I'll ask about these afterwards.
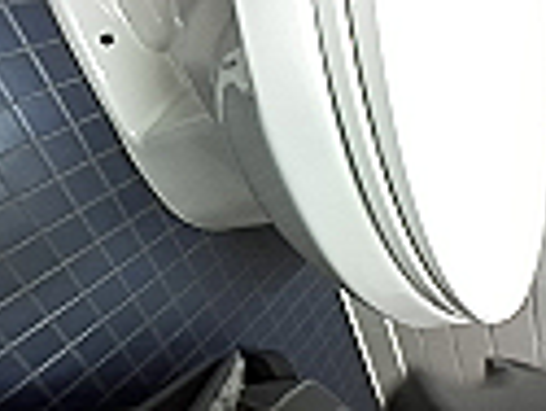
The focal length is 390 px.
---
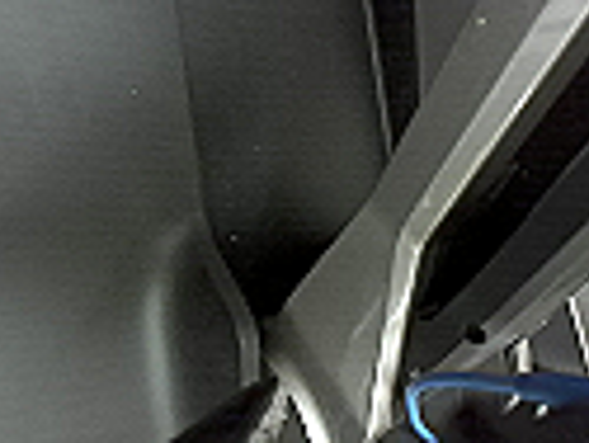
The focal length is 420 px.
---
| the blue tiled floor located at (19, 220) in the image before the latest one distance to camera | 50.0 centimetres |
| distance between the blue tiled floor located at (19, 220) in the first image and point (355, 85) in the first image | 46.4 centimetres |
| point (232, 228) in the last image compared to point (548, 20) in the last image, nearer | Point (548, 20) in the last image |
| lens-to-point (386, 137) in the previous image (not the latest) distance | 23.8 centimetres |
